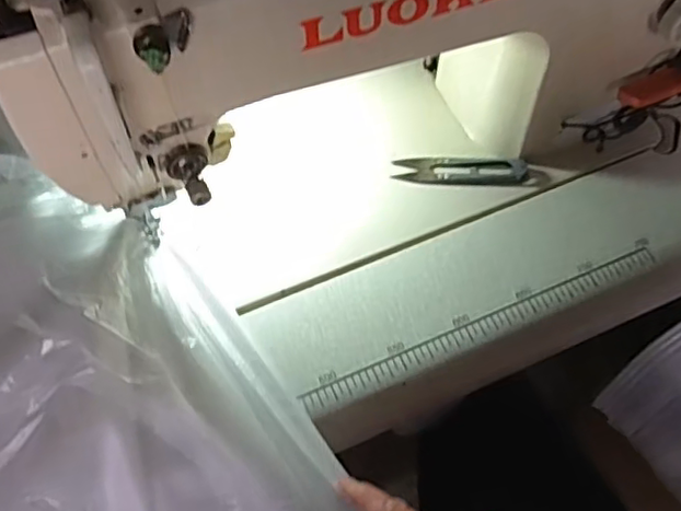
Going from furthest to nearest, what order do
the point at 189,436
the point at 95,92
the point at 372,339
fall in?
the point at 372,339 > the point at 189,436 > the point at 95,92

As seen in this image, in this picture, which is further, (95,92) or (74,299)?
(74,299)

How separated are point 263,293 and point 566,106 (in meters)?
0.260

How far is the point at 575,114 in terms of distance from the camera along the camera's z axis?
507mm

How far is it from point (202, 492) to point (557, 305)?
27.2 centimetres

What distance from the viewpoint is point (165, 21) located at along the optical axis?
1.031 feet

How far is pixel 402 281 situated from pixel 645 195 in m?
0.209

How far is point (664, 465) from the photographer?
0.771 metres

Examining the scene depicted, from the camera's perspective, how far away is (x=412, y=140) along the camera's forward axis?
55.2 centimetres

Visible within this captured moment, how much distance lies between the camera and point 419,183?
0.529 m

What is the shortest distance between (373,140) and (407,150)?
0.029 meters

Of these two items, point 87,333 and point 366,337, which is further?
point 366,337

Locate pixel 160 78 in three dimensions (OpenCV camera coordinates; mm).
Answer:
(-89, -88, 334)

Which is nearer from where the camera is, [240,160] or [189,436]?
[189,436]

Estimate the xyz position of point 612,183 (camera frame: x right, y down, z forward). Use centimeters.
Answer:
(21.6, -5.7, 53.9)

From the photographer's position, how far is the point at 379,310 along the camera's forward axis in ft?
1.564

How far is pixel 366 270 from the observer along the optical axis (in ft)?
1.611

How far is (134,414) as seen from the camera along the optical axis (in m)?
0.402

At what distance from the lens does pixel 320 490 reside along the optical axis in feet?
1.333

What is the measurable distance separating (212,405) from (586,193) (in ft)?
1.076

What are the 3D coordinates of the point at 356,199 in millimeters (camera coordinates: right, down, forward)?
(12, -44, 529)

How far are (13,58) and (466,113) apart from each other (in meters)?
0.351

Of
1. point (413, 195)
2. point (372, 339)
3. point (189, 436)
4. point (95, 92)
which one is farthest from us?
point (413, 195)
